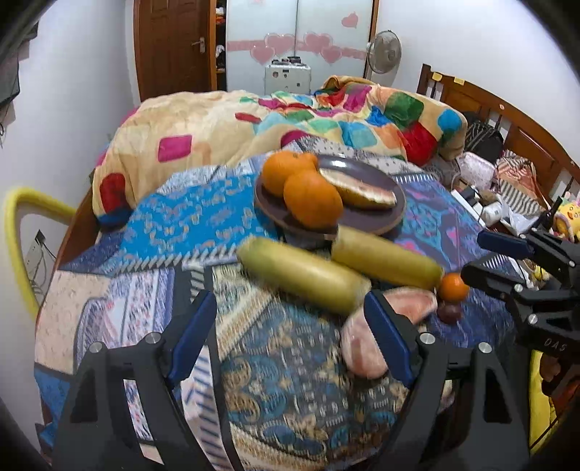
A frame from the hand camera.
1. Determine the additional camera distance of the point at (316, 99) over the point at (276, 198). Give it in millimetres. No need to be exact. Tell me briefly.
About 701 mm further away.
2. What's the range from the camera to the point at (186, 361)? Give it in millimetres. No need to be exact. Tell me briefly.
Estimated at 67 mm.
3. How far is the point at (289, 364) from me, looking through this camera? Give it in millimetres. No need to be exact. Tell me briefly.
Estimated at 143 mm.
4. Say the depth of the point at (443, 108). Give it in millimetres. No need to be exact. Answer in a sentence.
I'd estimate 523 mm.
5. At what distance from the camera does the point at (151, 134) appear? Give it in millimetres. No need to be exact. Answer in a sentence.
It's roughly 482 mm from the lens.
6. For this image, is the point at (400, 280) less than 70 mm away from the camera? (Y/N)
N
